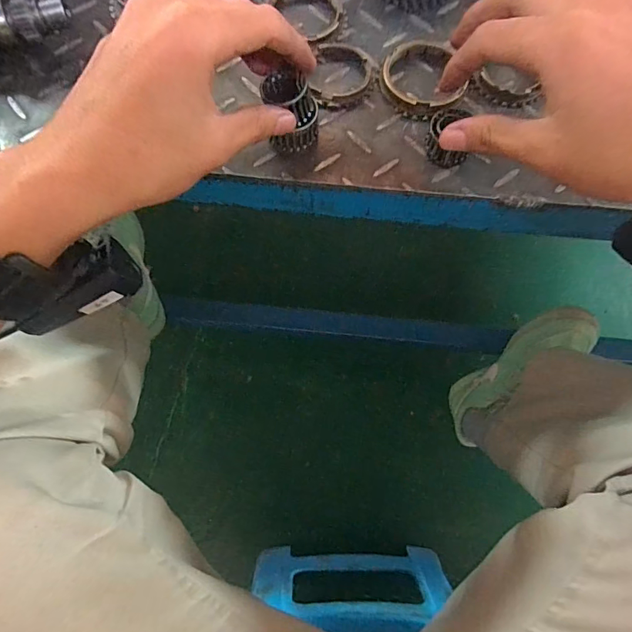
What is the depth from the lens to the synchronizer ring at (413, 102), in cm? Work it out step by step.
Opposite edges: (381, 89), (451, 53)
Actual span across the line of sight ≈ 5.6 cm
Span in pixels = √((451 − 381)² + (89 − 53)²) = 79 px
Focal length ≈ 420 px
Depth = focal length × actual span / span in pixels = 420 × 5.6 / 79 = 29.8 cm
